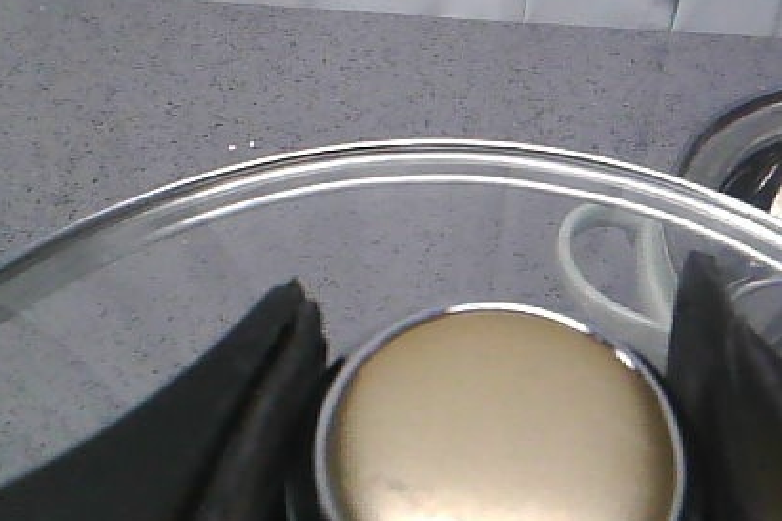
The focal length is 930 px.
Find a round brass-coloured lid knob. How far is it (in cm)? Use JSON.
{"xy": [498, 453], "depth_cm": 9.7}
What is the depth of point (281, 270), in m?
0.444
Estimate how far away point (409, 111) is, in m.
0.612
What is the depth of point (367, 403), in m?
0.100
